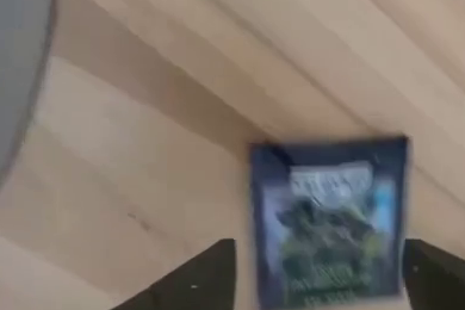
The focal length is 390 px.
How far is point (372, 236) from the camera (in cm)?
16.4
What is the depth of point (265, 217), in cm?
15.4
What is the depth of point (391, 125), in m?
0.16
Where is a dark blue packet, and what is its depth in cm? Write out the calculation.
Location: (329, 225)
Edges: (328, 141), (337, 306)
Apparent span = √((337 - 328)² + (306 - 141)²) = 165 px
Physical span ≈ 7.2 cm
Distance = focal length × physical span / apparent span = 390 × 7.2 / 165 = 17.0 cm
